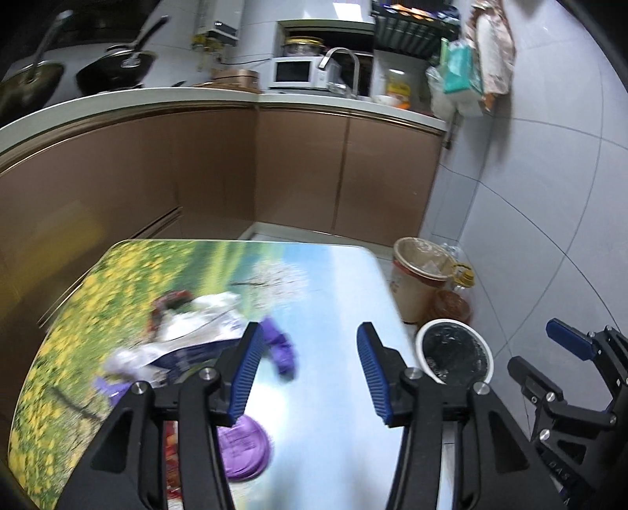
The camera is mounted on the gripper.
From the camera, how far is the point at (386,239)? 1253 mm
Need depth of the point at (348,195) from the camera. 1166 mm
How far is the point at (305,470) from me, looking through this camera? 167 mm
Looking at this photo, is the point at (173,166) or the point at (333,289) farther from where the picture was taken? The point at (173,166)
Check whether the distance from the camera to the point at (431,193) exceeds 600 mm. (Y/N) Y
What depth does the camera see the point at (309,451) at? 184 mm
